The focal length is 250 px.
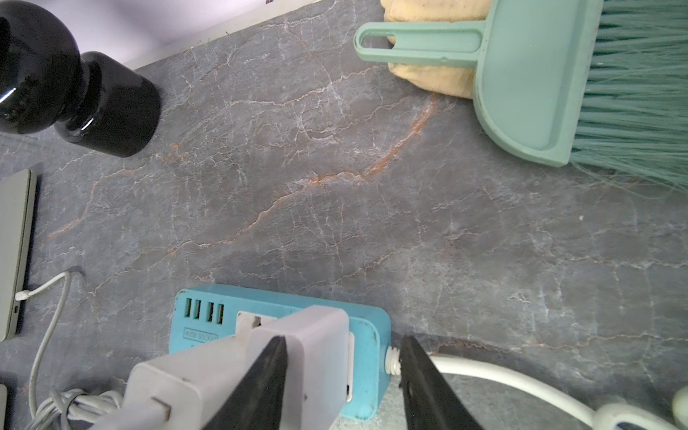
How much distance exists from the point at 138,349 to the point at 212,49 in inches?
11.38

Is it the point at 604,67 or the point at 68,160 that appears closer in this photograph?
the point at 604,67

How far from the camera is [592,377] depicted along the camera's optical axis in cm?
12.6

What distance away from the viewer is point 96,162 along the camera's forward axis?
1.004ft

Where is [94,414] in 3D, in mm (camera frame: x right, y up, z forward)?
(-205, -153, 202)

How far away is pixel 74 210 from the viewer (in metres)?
0.31

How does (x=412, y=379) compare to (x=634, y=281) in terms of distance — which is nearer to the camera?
(x=412, y=379)

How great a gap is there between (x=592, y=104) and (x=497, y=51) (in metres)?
0.05

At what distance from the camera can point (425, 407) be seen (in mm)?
70

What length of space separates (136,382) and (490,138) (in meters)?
0.20

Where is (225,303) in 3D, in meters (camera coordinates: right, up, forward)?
(-0.082, -0.057, 0.171)

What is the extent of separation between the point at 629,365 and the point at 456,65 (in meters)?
0.17

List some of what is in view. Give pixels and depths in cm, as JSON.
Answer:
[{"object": "blue power strip", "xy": [275, 300], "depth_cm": 16.7}, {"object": "laptop charger", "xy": [314, 333], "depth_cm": 9.5}, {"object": "bench", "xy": [330, 187], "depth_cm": 18.8}]

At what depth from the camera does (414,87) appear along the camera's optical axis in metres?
0.18

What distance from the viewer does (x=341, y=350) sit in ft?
0.38

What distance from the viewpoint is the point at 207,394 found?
0.253 ft

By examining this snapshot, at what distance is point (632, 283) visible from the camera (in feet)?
0.41

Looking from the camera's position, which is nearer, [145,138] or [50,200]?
[145,138]
